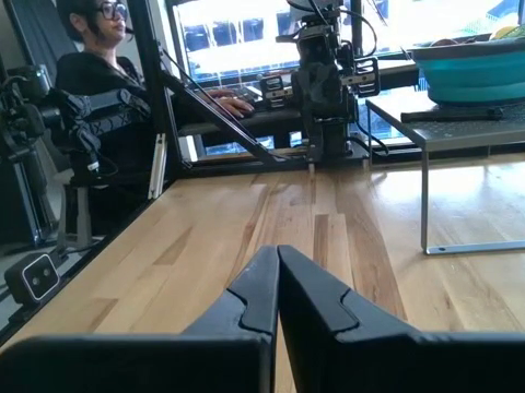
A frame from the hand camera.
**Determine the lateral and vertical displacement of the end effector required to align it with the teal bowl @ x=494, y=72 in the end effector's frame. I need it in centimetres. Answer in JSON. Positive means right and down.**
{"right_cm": 27.5, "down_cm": -4.8}

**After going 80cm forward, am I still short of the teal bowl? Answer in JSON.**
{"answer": false}

